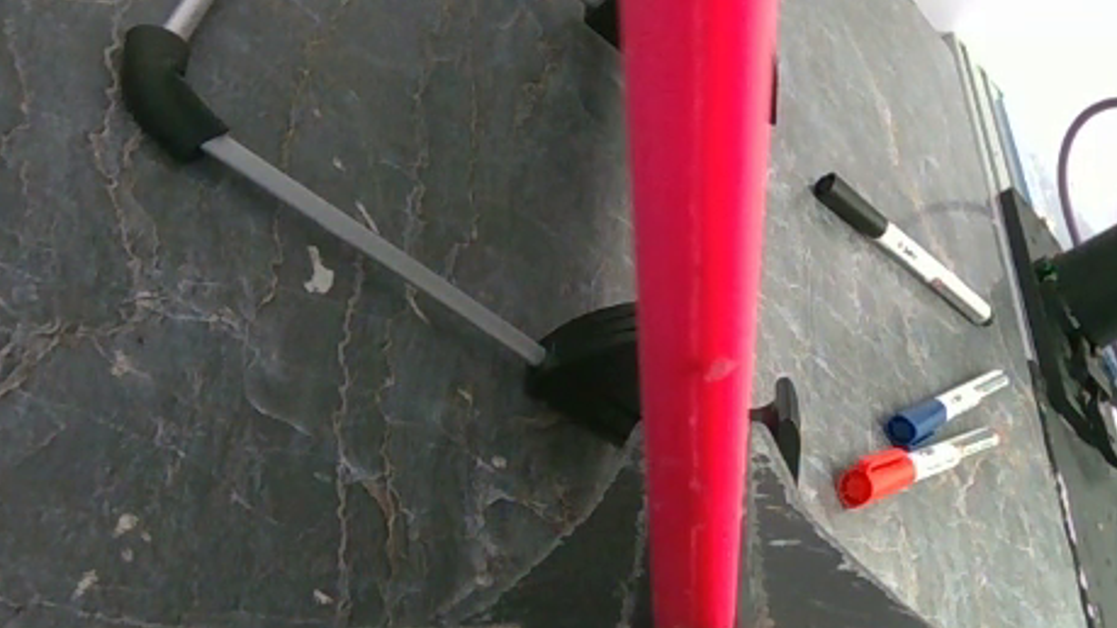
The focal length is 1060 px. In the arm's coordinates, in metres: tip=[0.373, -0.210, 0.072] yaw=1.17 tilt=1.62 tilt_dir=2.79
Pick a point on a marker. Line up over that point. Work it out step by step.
Marker: at (848, 205)
Spot straight below the gripper: (410, 609)
Error right in the picture ≈ 0.166 m
Error up in the picture ≈ 0.249 m
Picture right, in the arm's axes = (cos(yaw), sin(yaw)) = (cos(1.17), sin(1.17)) = (0.390, 0.921)
Picture up, in the arm's axes = (-sin(yaw), cos(yaw)) = (-0.921, 0.390)
Move = error right · picture right + error up · picture up = 0.166 · (0.390, 0.921) + 0.249 · (-0.921, 0.390) = (-0.165, 0.250) m
Goal = tip + move = (0.373, -0.210) + (-0.165, 0.250) = (0.208, 0.040) m
Length of the move = √((-0.165)² + 0.250²) = 0.300 m
Lined up to begin with (within 0.02 m)? 0.300 ≥ 0.02, so no
